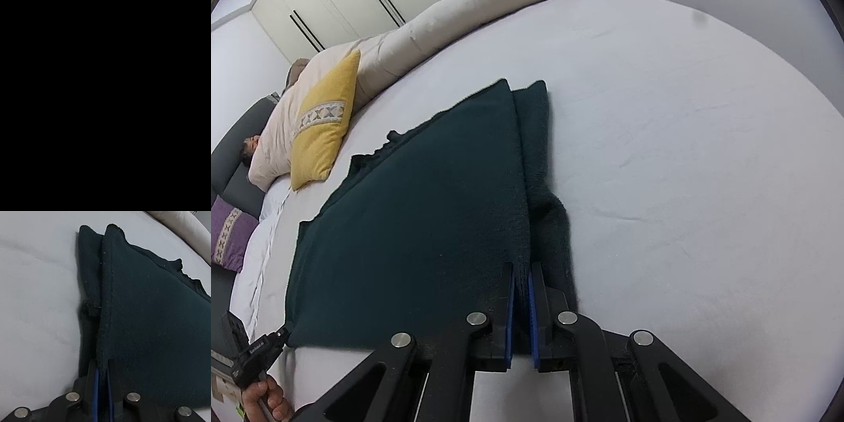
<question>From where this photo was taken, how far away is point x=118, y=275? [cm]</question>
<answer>Approx. 19.8 cm.</answer>
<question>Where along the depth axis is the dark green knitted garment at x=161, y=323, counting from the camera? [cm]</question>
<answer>Approx. 19.4 cm.</answer>
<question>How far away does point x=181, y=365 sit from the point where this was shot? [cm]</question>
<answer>Approx. 17.8 cm.</answer>
